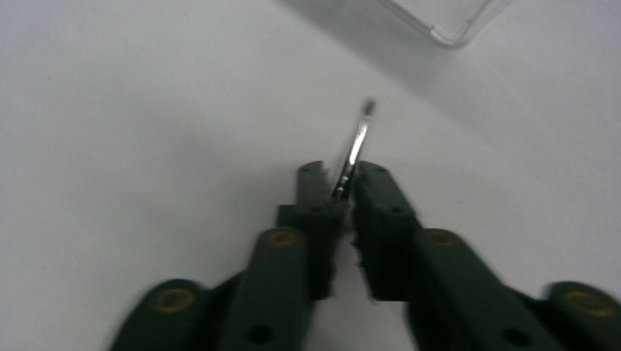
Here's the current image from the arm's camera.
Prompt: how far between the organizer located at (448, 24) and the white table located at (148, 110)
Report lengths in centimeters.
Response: The organizer located at (448, 24) and the white table located at (148, 110) sit about 11.1 cm from each other.

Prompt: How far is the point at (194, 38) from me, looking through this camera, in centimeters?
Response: Measured from the camera, the point at (194, 38) is 11.5 cm away.

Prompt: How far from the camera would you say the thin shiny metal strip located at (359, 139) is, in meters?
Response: In this image, the depth of the thin shiny metal strip located at (359, 139) is roughly 0.113 m.

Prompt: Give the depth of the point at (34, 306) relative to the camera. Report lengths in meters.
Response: Seen from the camera, the point at (34, 306) lies at a depth of 0.115 m.

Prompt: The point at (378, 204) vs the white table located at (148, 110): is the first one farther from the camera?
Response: No.

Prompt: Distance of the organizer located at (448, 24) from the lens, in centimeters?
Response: The depth of the organizer located at (448, 24) is 11.0 cm.

